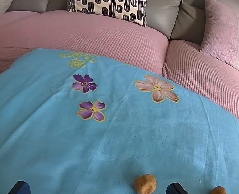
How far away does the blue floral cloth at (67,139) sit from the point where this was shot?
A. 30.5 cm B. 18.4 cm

B

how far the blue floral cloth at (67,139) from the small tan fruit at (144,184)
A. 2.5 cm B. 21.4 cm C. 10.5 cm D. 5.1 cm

C

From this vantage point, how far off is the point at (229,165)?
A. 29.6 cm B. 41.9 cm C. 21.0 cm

C

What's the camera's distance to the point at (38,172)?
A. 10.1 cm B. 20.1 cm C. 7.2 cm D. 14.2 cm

D

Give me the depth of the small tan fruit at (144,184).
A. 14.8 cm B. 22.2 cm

A

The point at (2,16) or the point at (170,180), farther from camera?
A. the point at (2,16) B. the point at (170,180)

A

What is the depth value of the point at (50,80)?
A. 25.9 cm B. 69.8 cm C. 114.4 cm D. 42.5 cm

A

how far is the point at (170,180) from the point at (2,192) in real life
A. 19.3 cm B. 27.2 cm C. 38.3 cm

A

